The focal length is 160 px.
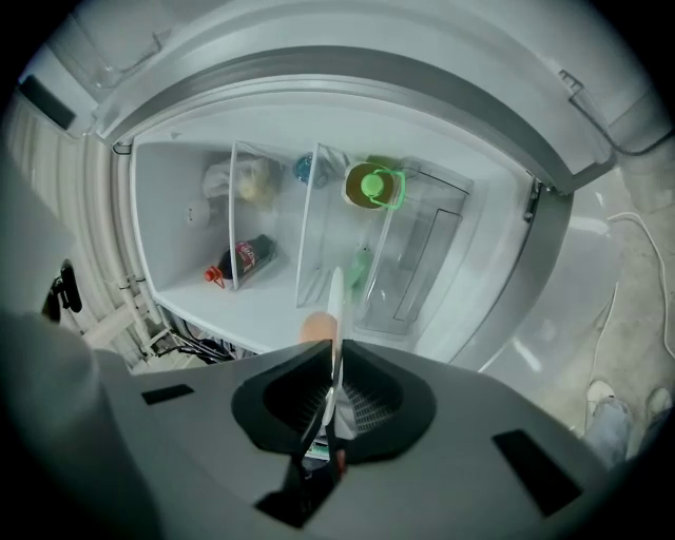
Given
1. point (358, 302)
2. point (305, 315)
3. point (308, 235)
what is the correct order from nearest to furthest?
point (305, 315), point (358, 302), point (308, 235)

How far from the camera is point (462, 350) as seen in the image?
0.237 metres

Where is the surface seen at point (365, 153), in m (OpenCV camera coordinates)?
(0.055, -0.231, 0.281)

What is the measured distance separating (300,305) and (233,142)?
0.460 m

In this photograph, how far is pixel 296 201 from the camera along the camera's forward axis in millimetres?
595

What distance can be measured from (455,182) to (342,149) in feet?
0.750

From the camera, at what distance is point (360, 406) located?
0.277ft

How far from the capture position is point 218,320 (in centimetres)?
33.2

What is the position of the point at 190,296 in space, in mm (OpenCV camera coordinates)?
(-431, 87, 364)

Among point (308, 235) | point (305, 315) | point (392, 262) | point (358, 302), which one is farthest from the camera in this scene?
point (308, 235)

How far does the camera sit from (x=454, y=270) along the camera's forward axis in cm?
27.0

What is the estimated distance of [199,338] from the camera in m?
0.707

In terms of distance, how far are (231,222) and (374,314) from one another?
43.1 cm

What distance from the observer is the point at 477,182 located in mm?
217

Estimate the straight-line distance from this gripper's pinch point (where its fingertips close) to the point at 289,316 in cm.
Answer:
33.4

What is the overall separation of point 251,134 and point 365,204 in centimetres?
27.2

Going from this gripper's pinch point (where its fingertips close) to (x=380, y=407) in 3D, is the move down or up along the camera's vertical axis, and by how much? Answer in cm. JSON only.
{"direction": "down", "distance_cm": 2.1}

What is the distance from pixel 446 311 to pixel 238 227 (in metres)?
0.819

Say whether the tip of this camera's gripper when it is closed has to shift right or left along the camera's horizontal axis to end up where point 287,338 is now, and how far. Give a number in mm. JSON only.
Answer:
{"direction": "left", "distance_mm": 111}

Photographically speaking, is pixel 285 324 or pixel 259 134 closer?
pixel 259 134

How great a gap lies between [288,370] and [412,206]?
300mm

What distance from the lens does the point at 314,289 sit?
54.0 cm

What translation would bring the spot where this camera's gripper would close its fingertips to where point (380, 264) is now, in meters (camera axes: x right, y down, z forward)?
(0.095, -0.059, 0.220)

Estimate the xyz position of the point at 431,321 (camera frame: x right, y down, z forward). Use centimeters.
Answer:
(20.0, 11.6, 30.4)

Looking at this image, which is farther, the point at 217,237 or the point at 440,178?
the point at 217,237

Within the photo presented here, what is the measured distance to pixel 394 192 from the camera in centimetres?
25.4

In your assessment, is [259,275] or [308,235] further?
[308,235]
